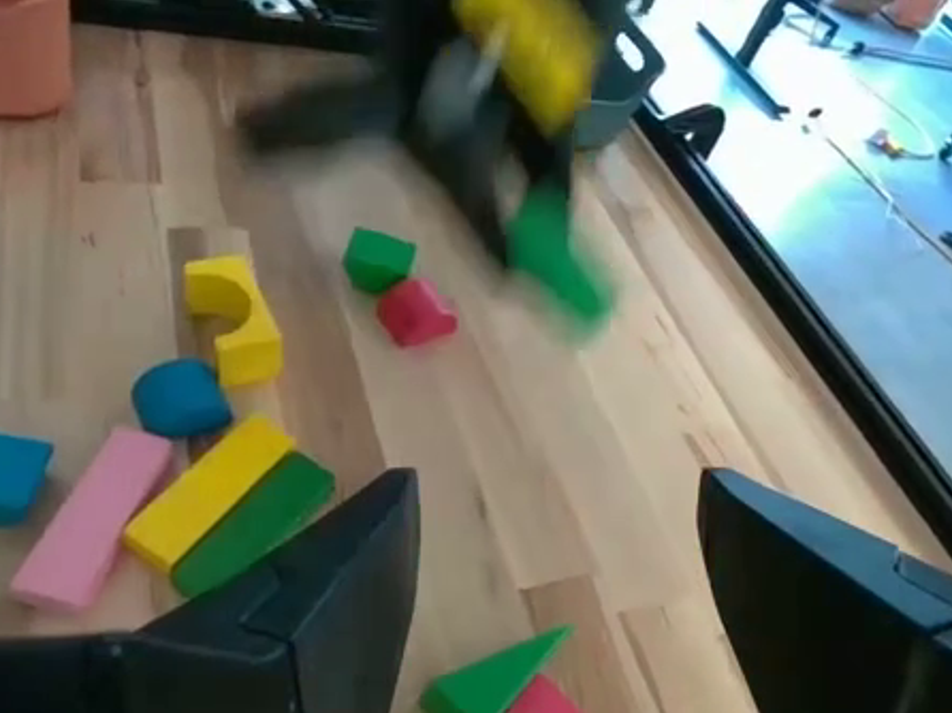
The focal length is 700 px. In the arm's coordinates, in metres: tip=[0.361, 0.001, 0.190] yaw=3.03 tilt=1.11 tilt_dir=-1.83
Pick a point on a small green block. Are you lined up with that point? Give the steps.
Small green block: pixel (291, 492)
Going straight down, the gripper lands: below the picture
Offset right in the picture: about -0.054 m
Offset up in the picture: about 0.104 m
Picture right, in the arm's axes = (cos(yaw), sin(yaw)) = (cos(3.03), sin(3.03)) = (-0.994, 0.111)
Picture up, in the arm's axes = (-sin(yaw), cos(yaw)) = (-0.111, -0.994)
Move = offset right * picture right + offset up * picture up = -0.054 * (-0.994, 0.111) + 0.104 * (-0.111, -0.994) = (0.042, -0.109) m
New position = tip + move = (0.361, 0.001) + (0.042, -0.109) = (0.403, -0.108) m
Length of the move = sqrt(0.042^2 + (-0.109)^2) = 0.117 m
Lined up (within 0.02 m)? 0.117 >= 0.02, so no
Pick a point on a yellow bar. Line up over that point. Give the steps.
Yellow bar: pixel (193, 504)
Going straight down, the gripper lands: below the picture
Offset right in the picture: about -0.091 m
Offset up in the picture: about 0.090 m
Picture right, in the arm's axes = (cos(yaw), sin(yaw)) = (cos(3.03), sin(3.03)) = (-0.994, 0.111)
Picture up, in the arm's axes = (-sin(yaw), cos(yaw)) = (-0.111, -0.994)
Move = offset right * picture right + offset up * picture up = -0.091 * (-0.994, 0.111) + 0.090 * (-0.111, -0.994) = (0.080, -0.100) m
New position = tip + move = (0.361, 0.001) + (0.080, -0.100) = (0.441, -0.099) m
Length of the move = sqrt(0.080^2 + (-0.100)^2) = 0.128 m
Lined up already (within 0.02 m)? 0.128 >= 0.02, so no
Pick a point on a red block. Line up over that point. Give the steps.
Red block: pixel (415, 314)
Going straight down, the gripper lands: below the picture
Offset right in the picture: about -0.010 m
Offset up in the picture: about 0.222 m
Picture right, in the arm's axes = (cos(yaw), sin(yaw)) = (cos(3.03), sin(3.03)) = (-0.994, 0.111)
Picture up, in the arm's axes = (-sin(yaw), cos(yaw)) = (-0.111, -0.994)
Move = offset right * picture right + offset up * picture up = -0.010 * (-0.994, 0.111) + 0.222 * (-0.111, -0.994) = (-0.015, -0.222) m
New position = tip + move = (0.361, 0.001) + (-0.015, -0.222) = (0.346, -0.221) m
Length of the move = sqrt((-0.015)^2 + (-0.222)^2) = 0.223 m
Lined up already (within 0.02 m)? 0.223 >= 0.02, so no
